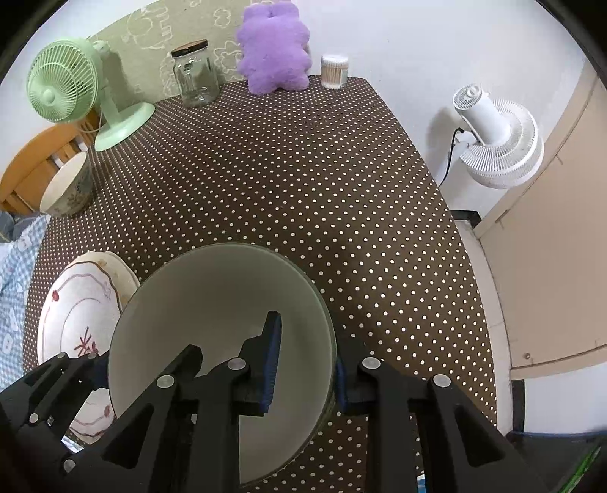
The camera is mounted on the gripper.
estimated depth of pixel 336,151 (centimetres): 29.3
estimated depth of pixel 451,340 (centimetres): 18.7
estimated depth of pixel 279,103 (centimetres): 35.5
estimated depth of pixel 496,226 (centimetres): 89.7
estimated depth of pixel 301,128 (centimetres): 31.6
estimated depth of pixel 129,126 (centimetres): 34.1
